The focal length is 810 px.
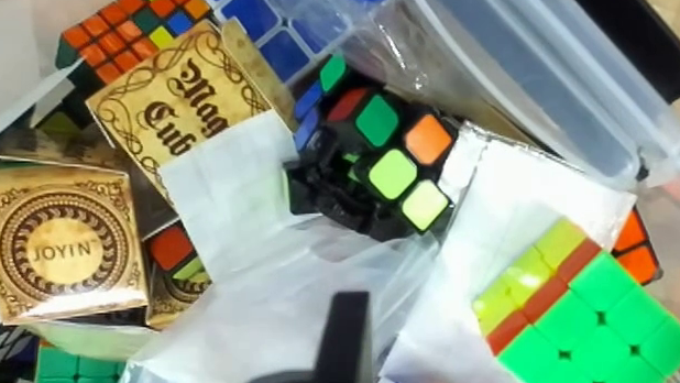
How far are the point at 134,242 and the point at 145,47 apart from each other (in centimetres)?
9.0

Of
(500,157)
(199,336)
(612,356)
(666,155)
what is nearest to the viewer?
(666,155)

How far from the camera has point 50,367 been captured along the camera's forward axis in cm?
43.0

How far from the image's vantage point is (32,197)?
0.33 m

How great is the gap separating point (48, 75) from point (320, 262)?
0.536ft

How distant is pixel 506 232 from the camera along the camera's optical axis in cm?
33.3

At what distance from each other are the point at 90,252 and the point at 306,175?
0.09m

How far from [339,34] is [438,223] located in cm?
9.4

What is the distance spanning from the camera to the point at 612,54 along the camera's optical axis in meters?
0.22

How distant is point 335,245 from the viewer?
0.32m

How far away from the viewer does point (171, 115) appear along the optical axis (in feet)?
1.11

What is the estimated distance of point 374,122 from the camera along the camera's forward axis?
29.7 cm

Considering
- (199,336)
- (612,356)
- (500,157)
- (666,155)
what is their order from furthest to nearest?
(199,336) > (500,157) > (612,356) > (666,155)

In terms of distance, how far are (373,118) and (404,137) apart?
14 millimetres

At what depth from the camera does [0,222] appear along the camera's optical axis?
0.34m

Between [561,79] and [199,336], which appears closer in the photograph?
[561,79]

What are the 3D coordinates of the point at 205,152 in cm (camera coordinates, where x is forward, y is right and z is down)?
(32.8, -5.2, -1.5)

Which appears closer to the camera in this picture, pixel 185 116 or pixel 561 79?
pixel 561 79

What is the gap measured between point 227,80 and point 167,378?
0.451ft

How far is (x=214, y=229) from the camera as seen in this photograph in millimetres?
329

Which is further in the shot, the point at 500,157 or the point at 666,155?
the point at 500,157

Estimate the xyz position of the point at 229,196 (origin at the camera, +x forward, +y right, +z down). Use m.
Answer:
(0.332, -0.043, 0.002)

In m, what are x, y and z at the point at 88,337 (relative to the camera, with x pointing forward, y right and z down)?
(0.381, -0.112, 0.067)
